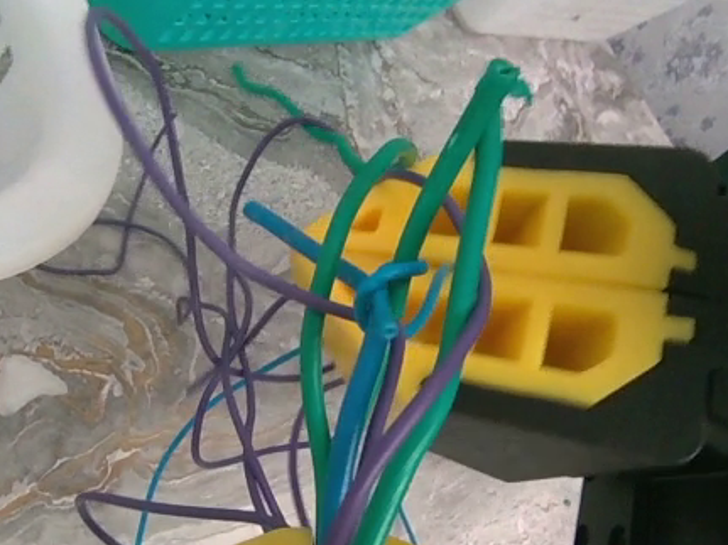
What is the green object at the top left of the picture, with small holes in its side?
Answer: A plastic basket
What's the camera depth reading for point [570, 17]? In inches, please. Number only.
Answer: 19.0
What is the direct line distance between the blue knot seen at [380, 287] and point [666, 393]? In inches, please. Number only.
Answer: 1.8
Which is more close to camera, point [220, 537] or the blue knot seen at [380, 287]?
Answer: blue knot seen at [380, 287]
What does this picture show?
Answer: Green, blue and purple cords are bunched together and partly tangled over a marbled surface, with yellow and black gripper parts behind them and a green basket and a white object at the top and left.
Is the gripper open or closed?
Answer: It's hard to tell from this view, because the cords cover part of the yellow pieces.
